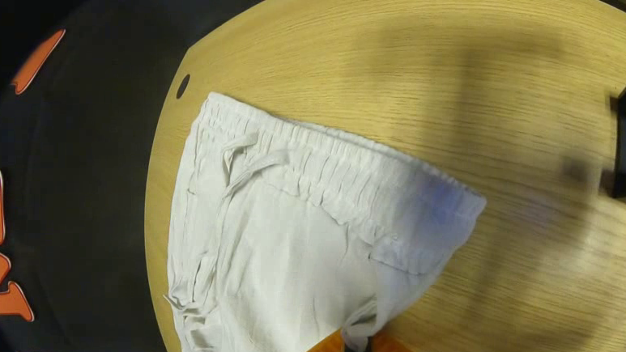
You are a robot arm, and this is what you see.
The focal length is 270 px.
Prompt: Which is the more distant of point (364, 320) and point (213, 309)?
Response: point (213, 309)

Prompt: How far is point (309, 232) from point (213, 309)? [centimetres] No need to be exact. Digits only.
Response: 18

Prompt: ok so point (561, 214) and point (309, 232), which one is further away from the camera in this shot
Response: point (309, 232)

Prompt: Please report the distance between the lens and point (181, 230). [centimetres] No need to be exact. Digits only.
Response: 31

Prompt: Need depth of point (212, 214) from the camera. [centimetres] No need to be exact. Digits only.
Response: 24

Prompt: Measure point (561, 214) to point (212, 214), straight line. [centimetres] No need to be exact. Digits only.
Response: 27

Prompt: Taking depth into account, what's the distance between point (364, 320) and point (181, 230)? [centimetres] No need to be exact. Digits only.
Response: 28

